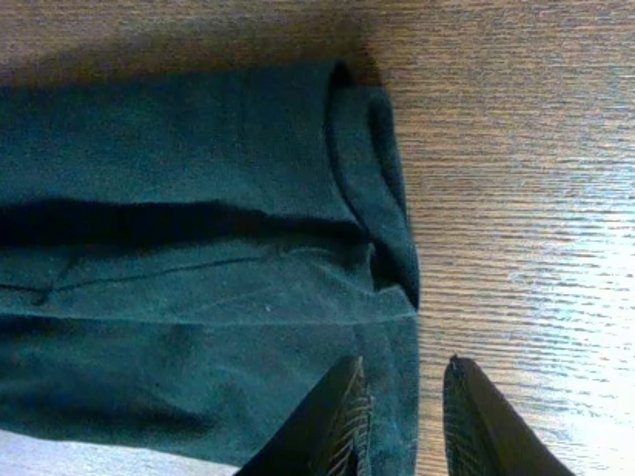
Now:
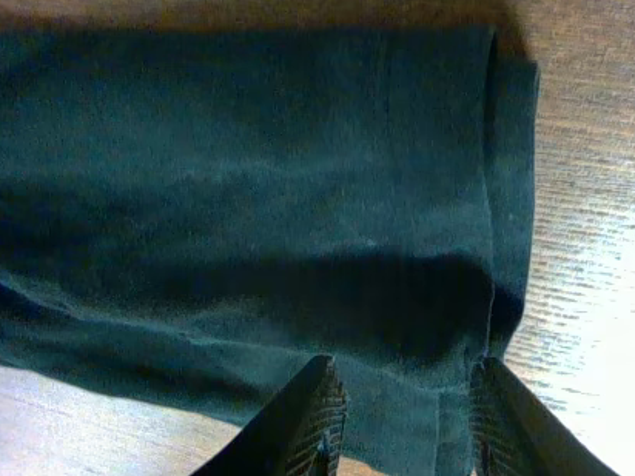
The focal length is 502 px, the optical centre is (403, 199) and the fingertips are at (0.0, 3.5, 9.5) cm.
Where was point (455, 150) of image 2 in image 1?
[308, 172]
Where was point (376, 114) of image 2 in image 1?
[235, 147]
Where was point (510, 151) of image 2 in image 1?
[358, 172]
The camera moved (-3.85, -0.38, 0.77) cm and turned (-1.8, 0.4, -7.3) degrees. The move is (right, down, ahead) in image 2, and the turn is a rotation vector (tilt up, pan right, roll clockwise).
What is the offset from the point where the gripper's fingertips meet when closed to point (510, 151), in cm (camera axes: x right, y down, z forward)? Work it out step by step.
Match in image 1: (358, 172)
Lens distortion: small
Without the rotation = (358, 172) rotated by (1.8, -0.4, 7.3) degrees = (359, 150)
Disparity in x = 359 - 510 = -151 px
Pixels from centre = 359 - 403 = -44 px
Depth = (focal length * move right - pixels from centre * move ahead) / disparity = (502 * (-3.85) - (-44) * 0.77) / (-151) = (-1932.7 - (-33.88)) / (-151) = -1898.82 / (-151) = 12.6 cm
Right of the camera = (x - centre x) * depth / focal length = (510 - 403) * 12.6 / 502 = 2.7 cm
Down from the camera = (y - centre y) * depth / focal length = (151 - 199) * 12.6 / 502 = -1.2 cm
Offset = (right, down, depth) - fingertips = (2.7, -1.2, 12.6) - (0.0, 3.5, 9.5) = (2.7, -4.7, 3.1) cm
If I closed now, would that point be between the fingertips? no
